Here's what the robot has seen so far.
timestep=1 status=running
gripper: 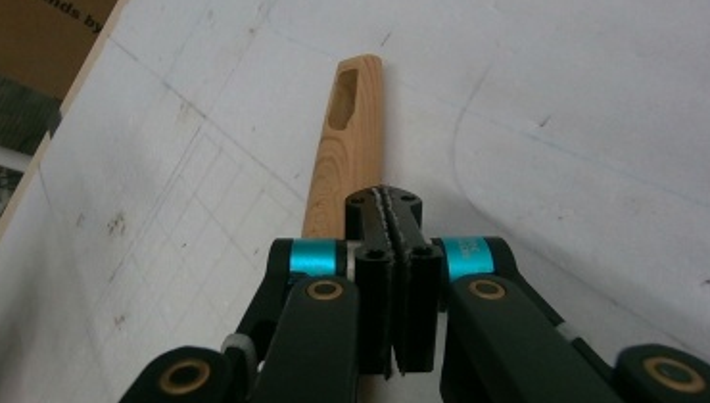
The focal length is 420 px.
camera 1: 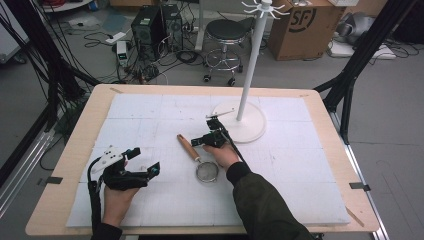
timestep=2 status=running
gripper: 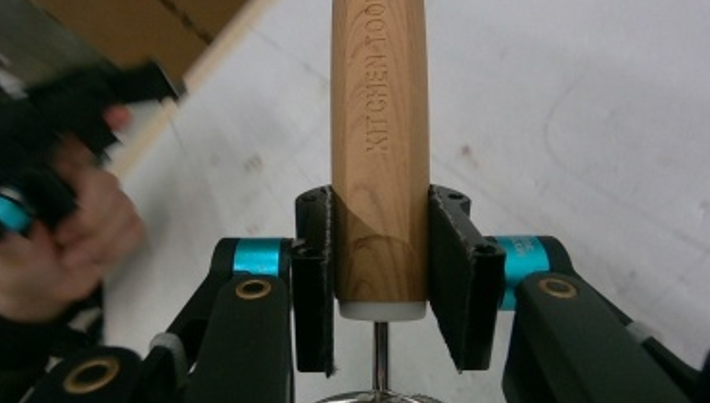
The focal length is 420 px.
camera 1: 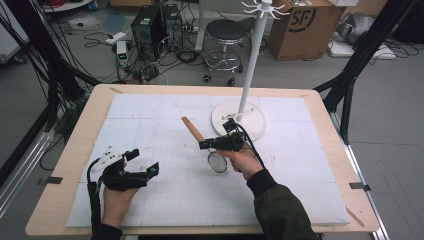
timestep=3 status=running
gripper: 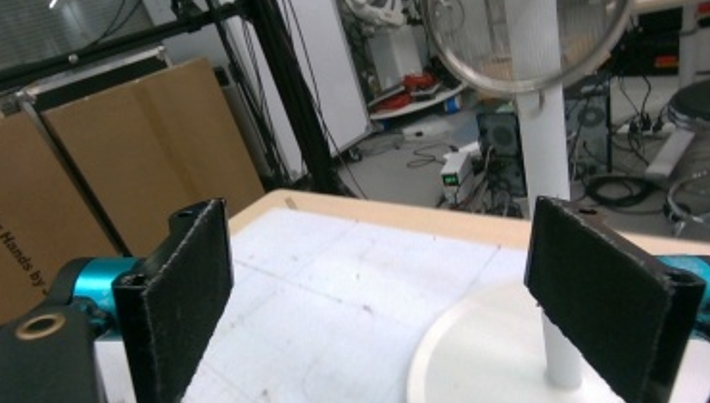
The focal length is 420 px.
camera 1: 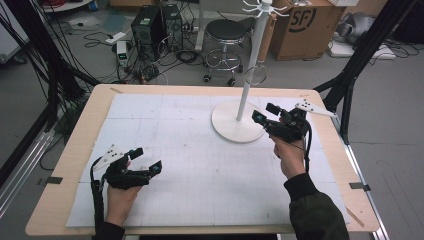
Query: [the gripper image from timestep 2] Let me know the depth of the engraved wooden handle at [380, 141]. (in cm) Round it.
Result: approx. 10 cm
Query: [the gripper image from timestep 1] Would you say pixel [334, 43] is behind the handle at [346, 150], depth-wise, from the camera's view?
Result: yep
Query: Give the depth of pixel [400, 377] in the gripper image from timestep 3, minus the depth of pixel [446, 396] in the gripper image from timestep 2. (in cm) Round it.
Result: 17 cm
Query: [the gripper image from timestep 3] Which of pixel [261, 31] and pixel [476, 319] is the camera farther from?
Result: pixel [261, 31]
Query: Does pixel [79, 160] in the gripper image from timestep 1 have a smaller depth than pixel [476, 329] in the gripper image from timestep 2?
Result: nope
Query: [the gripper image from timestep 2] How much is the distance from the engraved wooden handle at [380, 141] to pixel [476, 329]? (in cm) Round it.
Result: approx. 4 cm
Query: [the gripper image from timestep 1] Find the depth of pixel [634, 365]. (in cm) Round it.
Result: approx. 5 cm
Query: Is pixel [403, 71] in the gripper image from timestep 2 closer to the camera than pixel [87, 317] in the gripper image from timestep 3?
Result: nope
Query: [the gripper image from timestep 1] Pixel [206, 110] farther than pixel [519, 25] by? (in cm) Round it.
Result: approx. 8 cm
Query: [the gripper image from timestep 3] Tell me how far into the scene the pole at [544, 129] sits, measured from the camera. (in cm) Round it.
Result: approx. 19 cm
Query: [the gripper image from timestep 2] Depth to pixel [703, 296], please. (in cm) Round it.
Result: approx. 13 cm
